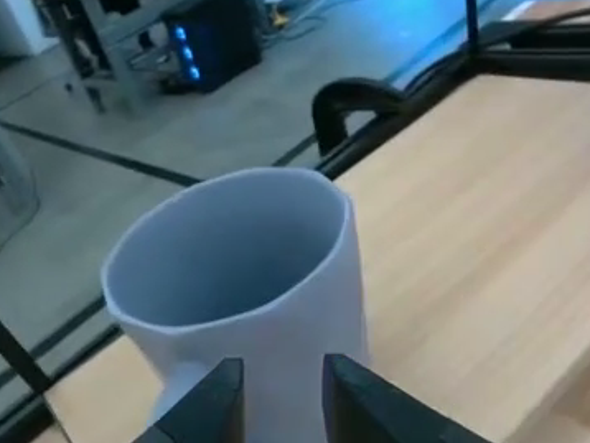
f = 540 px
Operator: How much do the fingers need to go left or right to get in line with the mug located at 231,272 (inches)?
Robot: 0.4 in to the left.
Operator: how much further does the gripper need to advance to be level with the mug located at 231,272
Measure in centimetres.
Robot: Approximately 11.6 cm.
